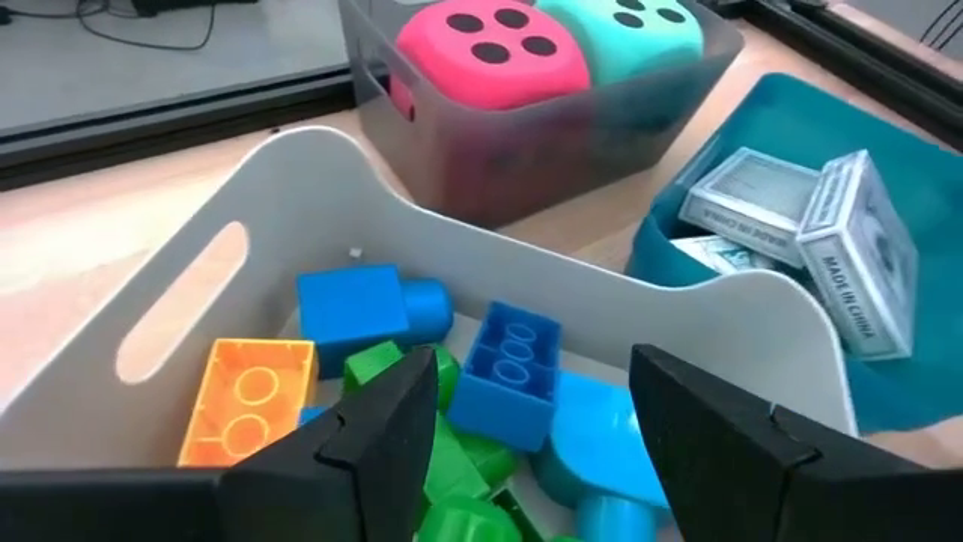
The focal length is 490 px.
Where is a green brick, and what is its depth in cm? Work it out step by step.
Pixel: (358, 362)
Endpoints: (344, 378), (396, 345)
Apparent size = √((396 - 344)² + (378 - 345)²) = 62 px
Real size ≈ 2.1 cm
Depth = focal length × real size / apparent size = 490 × 2.1 / 62 = 16.6 cm
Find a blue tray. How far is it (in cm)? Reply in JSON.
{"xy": [793, 122], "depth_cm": 28.9}
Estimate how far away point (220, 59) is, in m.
1.724
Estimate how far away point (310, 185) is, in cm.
18.1
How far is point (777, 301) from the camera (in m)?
0.163
